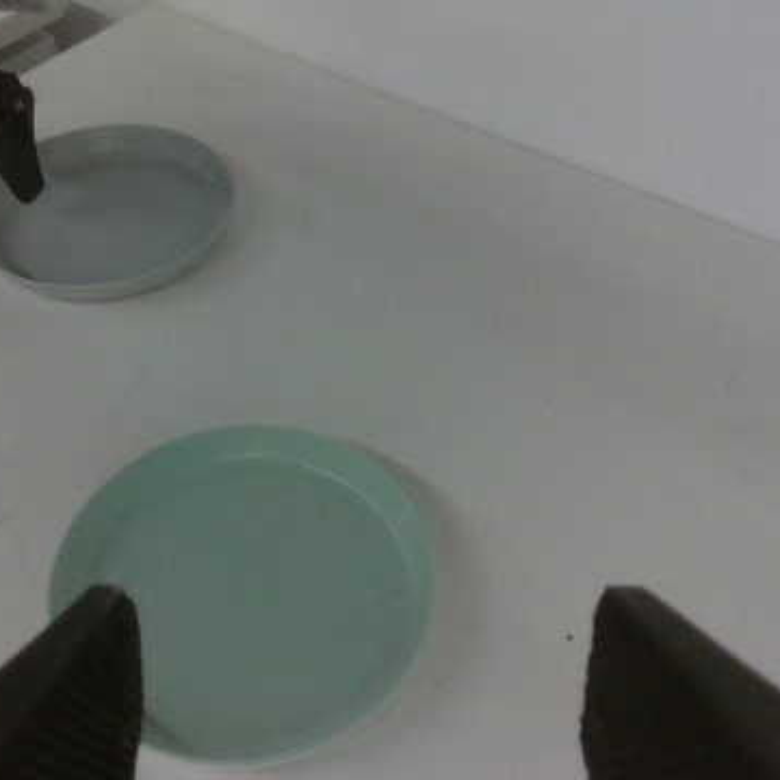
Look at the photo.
Relative to the gripper, is the mint green bowl at (254, 529) on the left? Write 1 for yes and 0 for no.
1
Question for the scene: gripper goes 16 centimetres ahead in its facing direction — is the mint green bowl at (254, 529) still beyond it? Write 1 for yes and 0 for no.
1
